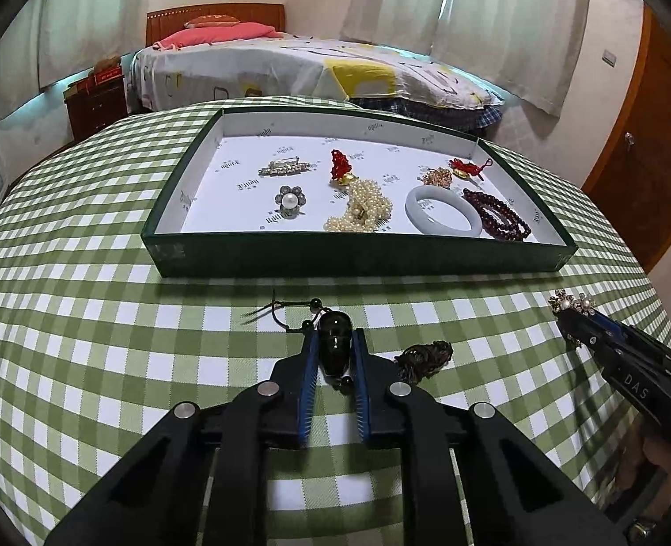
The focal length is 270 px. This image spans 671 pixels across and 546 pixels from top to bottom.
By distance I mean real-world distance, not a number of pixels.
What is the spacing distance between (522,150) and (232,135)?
5.726ft

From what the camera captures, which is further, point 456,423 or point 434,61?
point 434,61

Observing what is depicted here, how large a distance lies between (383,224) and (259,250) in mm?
100

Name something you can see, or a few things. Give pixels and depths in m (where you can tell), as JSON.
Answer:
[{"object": "black pendant", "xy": [334, 343], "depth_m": 0.117}, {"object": "thin dark cord", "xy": [282, 314]}, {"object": "table", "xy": [92, 338]}, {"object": "brown tassel", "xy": [426, 360], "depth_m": 0.125}, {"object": "shallow dark green tray", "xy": [358, 260], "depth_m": 0.149}]

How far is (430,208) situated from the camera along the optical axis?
22.1 centimetres

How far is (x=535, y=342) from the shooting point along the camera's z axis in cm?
14.7

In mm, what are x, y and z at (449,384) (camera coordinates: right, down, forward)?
(59, 58, 124)

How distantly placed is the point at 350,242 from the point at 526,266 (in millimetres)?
154

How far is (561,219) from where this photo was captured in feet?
0.93

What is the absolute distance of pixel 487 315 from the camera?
156mm

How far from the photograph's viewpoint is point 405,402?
2.79 inches

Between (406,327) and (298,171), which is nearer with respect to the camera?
(406,327)

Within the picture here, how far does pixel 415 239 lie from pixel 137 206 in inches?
8.27

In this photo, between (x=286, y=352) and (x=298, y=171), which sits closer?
(x=286, y=352)

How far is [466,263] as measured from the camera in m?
0.16

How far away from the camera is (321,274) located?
15.6cm

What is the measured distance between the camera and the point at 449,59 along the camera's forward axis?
120.3 cm

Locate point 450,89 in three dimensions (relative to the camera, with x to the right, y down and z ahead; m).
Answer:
(0.466, -0.741, 0.848)
